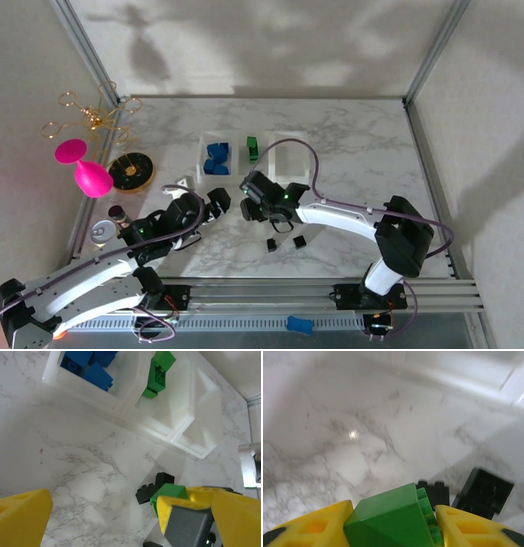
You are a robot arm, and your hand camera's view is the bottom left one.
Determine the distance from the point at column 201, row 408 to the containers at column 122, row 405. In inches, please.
About 10.6 inches.

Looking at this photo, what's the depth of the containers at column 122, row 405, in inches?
About 10.0 inches.

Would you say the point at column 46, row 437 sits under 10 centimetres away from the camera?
No.

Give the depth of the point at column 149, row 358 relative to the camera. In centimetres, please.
About 26.1 centimetres.

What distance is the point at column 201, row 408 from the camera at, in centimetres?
About 42.5 centimetres.

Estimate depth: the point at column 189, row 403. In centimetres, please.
About 30.5 centimetres.

